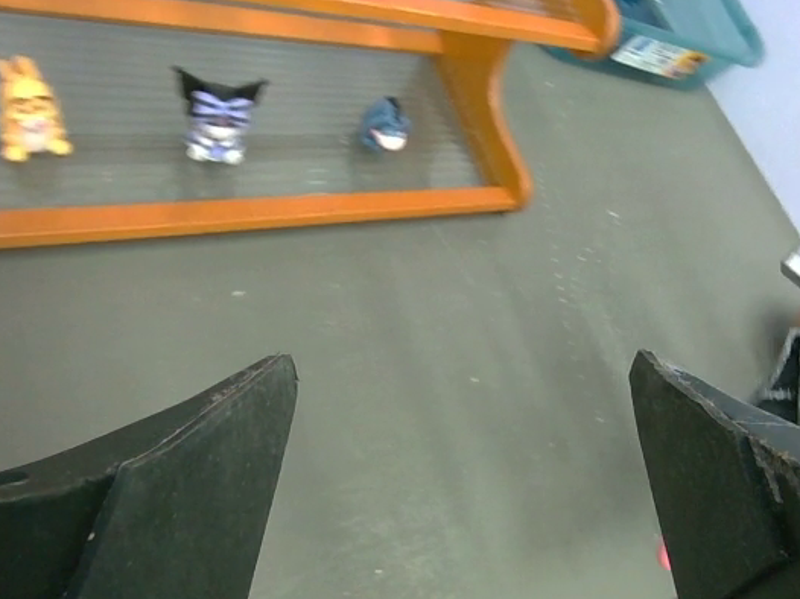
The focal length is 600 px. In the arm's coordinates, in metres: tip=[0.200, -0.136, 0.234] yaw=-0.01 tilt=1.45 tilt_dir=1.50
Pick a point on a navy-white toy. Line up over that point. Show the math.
Navy-white toy: at (385, 126)
Spot straight below the gripper: (267, 524)
Gap right in the picture ≈ 0.025 m
Gap up in the picture ≈ 0.262 m
Picture right, in the arm's axes = (cos(yaw), sin(yaw)) = (cos(-0.01), sin(-0.01)) = (1.000, -0.010)
Picture up, in the arm's axes = (-sin(yaw), cos(yaw)) = (0.010, 1.000)
Move = gap right × picture right + gap up × picture up = 0.025 × (1.000, -0.010) + 0.262 × (0.010, 1.000) = (0.028, 0.262) m
Target = tip + move = (0.200, -0.136) + (0.028, 0.262) = (0.228, 0.126) m
Distance to move = √(0.028² + 0.262²) = 0.263 m
Lined up before the move (within 0.02 m)? 0.263 ≥ 0.02, so no
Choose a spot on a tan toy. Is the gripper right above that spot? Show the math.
Tan toy: at (31, 119)
Spot straight below the gripper: (267, 524)
Gap right in the picture ≈ -0.165 m
Gap up in the picture ≈ 0.174 m
Picture right, in the arm's axes = (cos(yaw), sin(yaw)) = (cos(-0.01), sin(-0.01)) = (1.000, -0.010)
Picture up, in the arm's axes = (-sin(yaw), cos(yaw)) = (0.010, 1.000)
Move = gap right × picture right + gap up × picture up = -0.165 × (1.000, -0.010) + 0.174 × (0.010, 1.000) = (-0.163, 0.176) m
Target = tip + move = (0.200, -0.136) + (-0.163, 0.176) = (0.037, 0.040) m
Distance to move = √((-0.163)² + 0.176²) = 0.240 m
Lined up (within 0.02 m)? 0.240 ≥ 0.02, so no
